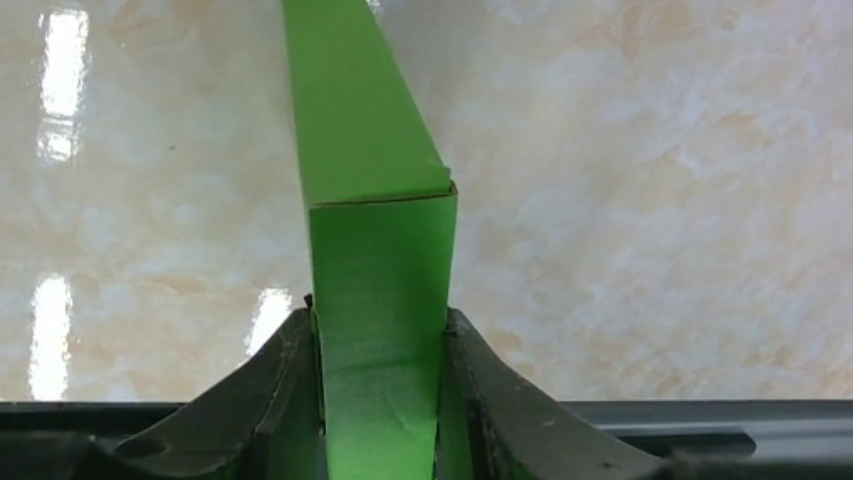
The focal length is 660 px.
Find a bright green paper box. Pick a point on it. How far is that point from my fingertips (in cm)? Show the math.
Where the fingertips would meet: pixel (378, 320), depth ≈ 14.9 cm
Bright green paper box: pixel (378, 192), depth ≈ 10.6 cm
Forward = object depth − fingertip depth = 10.6 − 14.9 = -4.3 cm
Right of the fingertips ≈ 0.0 cm
Down from the fingertips ≈ -2.6 cm
Total distance = √(forward² + right² + down²) = √((-4.3)² + 0.0² + (-2.6)²) = 5.0 cm
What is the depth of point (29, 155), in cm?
21.3
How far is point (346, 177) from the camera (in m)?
0.109
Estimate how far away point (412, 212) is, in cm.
10.7
